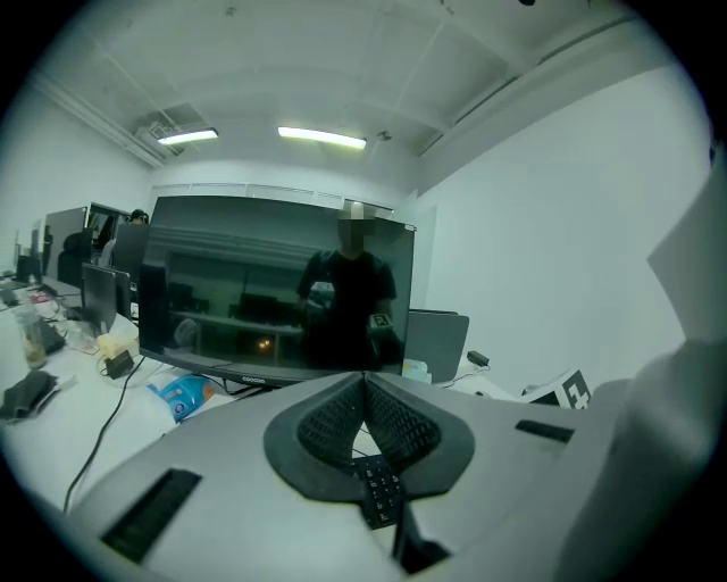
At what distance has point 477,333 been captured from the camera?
142.0 cm

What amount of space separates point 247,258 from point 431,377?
0.615m

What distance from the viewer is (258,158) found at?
245.7cm

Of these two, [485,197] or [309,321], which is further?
[485,197]

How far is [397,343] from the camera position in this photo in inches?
14.61

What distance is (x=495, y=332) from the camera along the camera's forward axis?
1240mm

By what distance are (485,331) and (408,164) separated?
362.4 centimetres

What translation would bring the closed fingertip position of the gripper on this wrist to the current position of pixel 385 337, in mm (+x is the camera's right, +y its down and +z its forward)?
(41, 49, 254)

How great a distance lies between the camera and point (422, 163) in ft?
10.506

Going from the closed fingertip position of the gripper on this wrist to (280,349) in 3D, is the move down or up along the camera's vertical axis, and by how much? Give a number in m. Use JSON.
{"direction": "down", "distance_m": 0.066}

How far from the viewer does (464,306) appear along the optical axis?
163.9 centimetres

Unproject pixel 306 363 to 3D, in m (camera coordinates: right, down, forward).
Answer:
(-0.117, 0.150, 0.327)

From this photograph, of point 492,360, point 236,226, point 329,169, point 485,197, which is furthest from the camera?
point 329,169

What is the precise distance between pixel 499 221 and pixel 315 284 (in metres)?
1.794

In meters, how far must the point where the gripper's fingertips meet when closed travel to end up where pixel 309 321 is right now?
0.244

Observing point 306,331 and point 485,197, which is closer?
point 306,331

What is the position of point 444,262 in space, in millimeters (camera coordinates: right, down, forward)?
(1019, -353, 2017)

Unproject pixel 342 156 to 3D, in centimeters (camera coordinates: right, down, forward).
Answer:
(-40.7, -262.1, 284.6)

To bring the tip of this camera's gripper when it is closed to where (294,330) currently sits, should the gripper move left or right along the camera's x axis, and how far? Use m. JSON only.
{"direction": "left", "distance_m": 0.143}

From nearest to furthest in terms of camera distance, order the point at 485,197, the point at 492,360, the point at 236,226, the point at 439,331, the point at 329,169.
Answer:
the point at 236,226 → the point at 439,331 → the point at 492,360 → the point at 485,197 → the point at 329,169

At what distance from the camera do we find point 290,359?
32.0cm

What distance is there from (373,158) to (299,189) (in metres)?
1.619

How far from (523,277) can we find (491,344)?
62.5 centimetres

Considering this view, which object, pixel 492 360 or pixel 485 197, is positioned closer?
pixel 492 360

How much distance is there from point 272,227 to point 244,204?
83 millimetres

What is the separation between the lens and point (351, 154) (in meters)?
2.880

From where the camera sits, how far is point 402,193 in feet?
10.676
